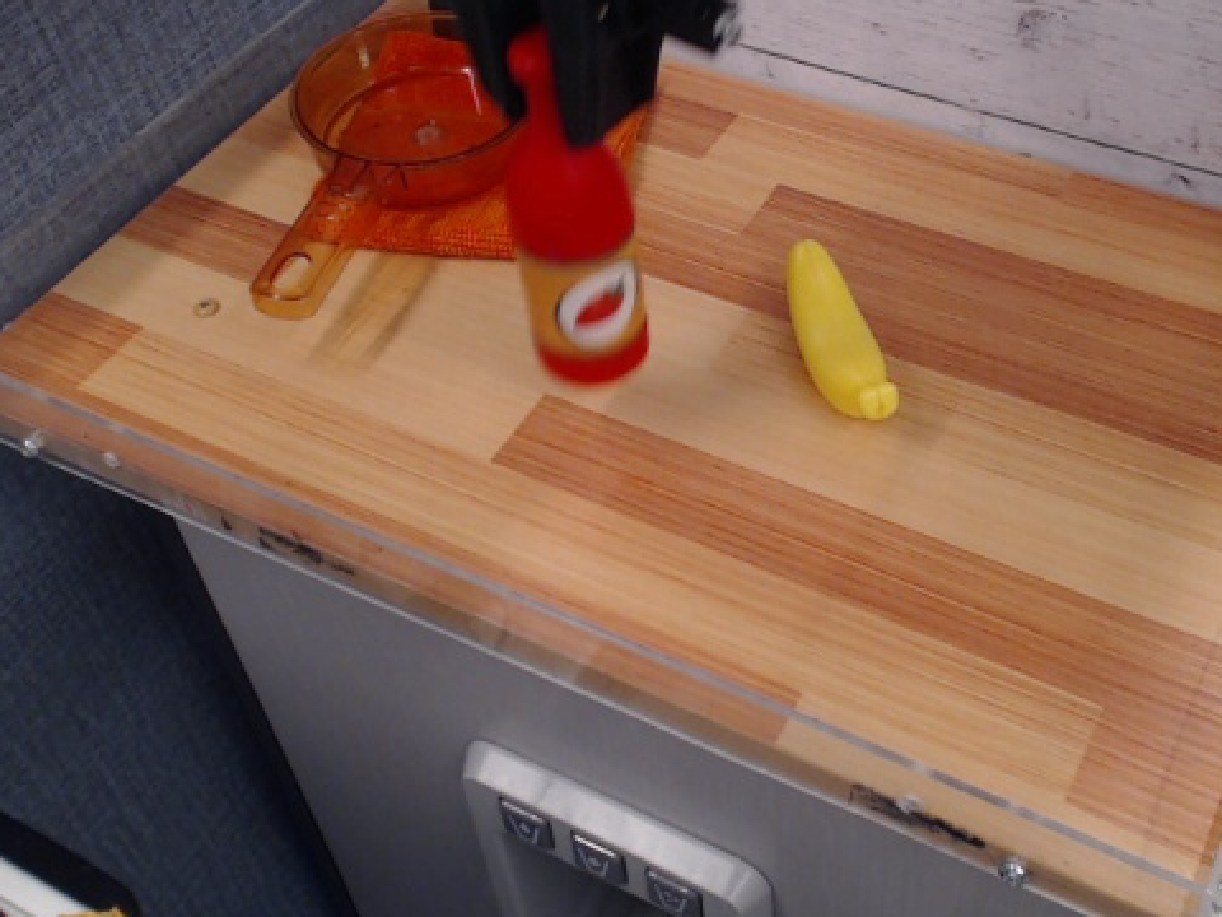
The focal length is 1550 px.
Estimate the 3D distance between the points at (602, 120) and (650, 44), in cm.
2.2
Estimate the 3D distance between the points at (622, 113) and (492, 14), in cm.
3.8
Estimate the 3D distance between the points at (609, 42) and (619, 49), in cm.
2.0
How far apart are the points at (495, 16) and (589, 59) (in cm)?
3.4
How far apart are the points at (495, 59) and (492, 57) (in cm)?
0.1
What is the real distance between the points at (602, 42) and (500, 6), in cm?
3.7
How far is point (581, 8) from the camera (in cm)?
33.7
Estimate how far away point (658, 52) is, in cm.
36.8
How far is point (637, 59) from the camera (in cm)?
37.2
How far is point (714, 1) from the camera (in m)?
0.330
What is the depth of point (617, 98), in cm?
37.2
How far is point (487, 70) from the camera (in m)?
0.376
